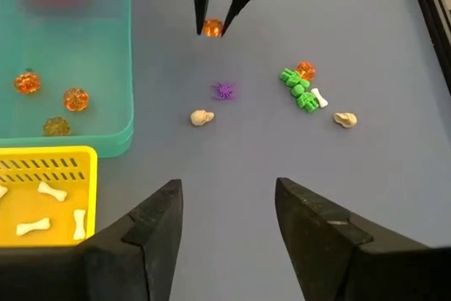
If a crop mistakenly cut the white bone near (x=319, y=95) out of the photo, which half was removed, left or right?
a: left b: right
b: right
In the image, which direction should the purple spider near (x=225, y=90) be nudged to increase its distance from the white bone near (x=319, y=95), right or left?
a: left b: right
a: left
